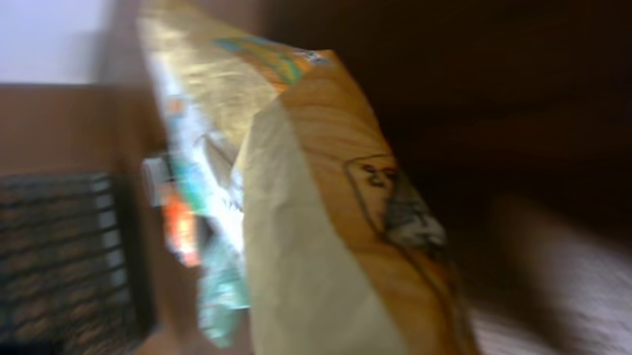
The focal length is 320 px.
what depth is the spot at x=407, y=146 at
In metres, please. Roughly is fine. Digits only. 0.13
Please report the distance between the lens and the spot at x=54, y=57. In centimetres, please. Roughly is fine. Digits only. 71
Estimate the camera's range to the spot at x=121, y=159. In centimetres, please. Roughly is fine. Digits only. 66
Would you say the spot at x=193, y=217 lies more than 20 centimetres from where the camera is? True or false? true
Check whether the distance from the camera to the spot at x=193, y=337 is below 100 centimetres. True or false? true
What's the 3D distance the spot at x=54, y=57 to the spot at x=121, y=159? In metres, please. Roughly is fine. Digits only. 0.30
